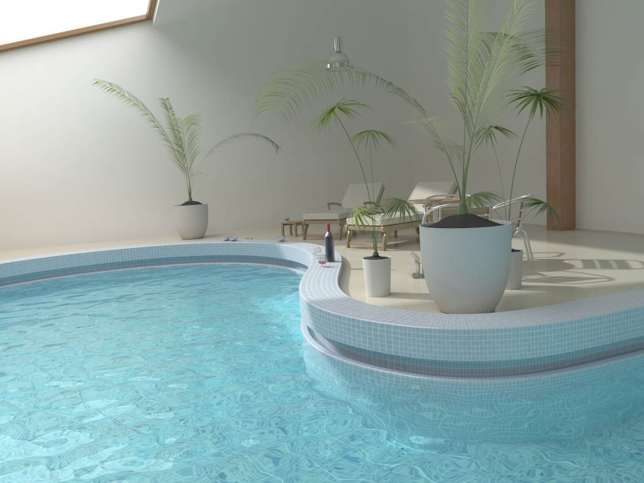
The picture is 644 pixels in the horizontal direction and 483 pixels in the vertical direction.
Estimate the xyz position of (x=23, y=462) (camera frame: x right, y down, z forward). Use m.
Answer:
(-1.46, 1.08, 2.72)

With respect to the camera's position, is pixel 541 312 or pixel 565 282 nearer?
pixel 541 312

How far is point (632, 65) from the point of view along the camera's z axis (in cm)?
753

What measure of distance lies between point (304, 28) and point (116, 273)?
22.1 ft

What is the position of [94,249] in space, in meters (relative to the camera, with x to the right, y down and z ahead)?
(-3.63, 0.14, 8.88)

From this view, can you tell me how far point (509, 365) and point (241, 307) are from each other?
10.0 feet

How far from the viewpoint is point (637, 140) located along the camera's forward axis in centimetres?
758

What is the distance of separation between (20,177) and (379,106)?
7.58 meters

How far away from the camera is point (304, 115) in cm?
1219

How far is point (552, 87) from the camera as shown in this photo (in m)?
8.52

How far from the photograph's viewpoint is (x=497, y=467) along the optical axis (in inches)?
96.1

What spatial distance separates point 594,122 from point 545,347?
596 cm

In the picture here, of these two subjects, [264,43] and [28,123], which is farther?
[264,43]

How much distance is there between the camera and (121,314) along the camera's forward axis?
579 centimetres

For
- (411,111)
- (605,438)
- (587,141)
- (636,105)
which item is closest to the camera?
(605,438)

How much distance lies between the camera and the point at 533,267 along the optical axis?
571 centimetres

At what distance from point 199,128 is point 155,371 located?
8.26m

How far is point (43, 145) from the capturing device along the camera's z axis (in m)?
10.5

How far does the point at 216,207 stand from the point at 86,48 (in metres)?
3.88

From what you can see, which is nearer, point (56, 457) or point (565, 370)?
point (56, 457)

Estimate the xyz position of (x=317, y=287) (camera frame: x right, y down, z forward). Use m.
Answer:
(-0.04, 0.40, 4.92)

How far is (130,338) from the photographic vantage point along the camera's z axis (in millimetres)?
4856

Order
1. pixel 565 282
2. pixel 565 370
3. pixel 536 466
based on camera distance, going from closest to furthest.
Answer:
pixel 536 466
pixel 565 370
pixel 565 282
